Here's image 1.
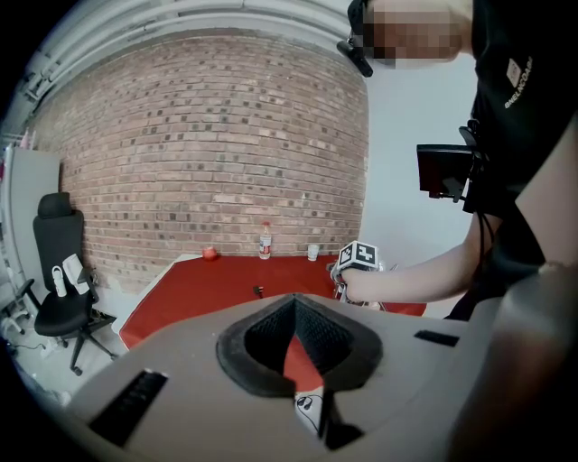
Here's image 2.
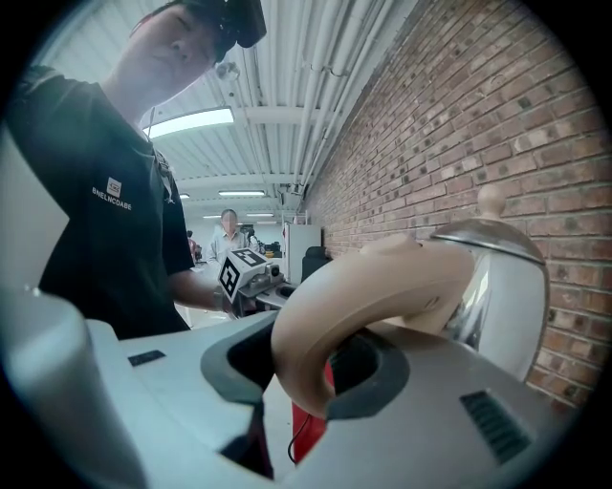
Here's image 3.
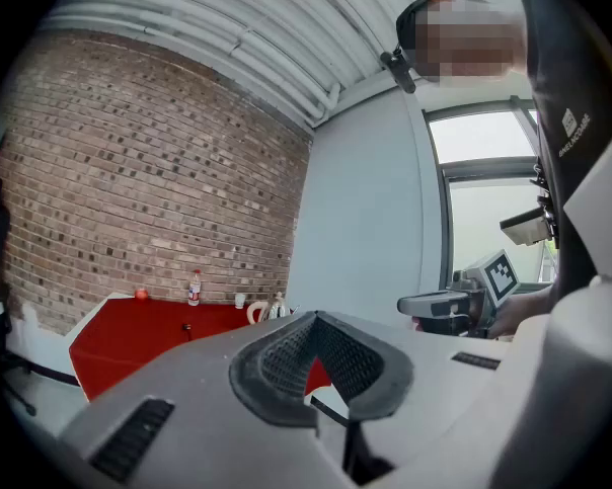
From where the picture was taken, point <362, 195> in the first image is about 38.9 inches away.
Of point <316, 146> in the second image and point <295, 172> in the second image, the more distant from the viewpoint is point <295, 172> in the second image.
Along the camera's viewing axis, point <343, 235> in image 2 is 58.5 inches out.
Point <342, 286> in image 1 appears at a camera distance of 12.7 inches.
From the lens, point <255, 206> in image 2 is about 142.6 inches away.
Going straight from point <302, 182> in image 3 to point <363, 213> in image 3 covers 30.3 inches.
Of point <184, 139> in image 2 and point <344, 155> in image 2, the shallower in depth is point <344, 155> in image 2.
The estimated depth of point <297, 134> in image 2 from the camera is 74.5 inches.
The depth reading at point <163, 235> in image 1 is 25.3 inches.
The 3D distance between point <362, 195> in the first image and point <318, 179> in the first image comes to 16.2 inches.
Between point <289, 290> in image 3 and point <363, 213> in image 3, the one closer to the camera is point <363, 213> in image 3.
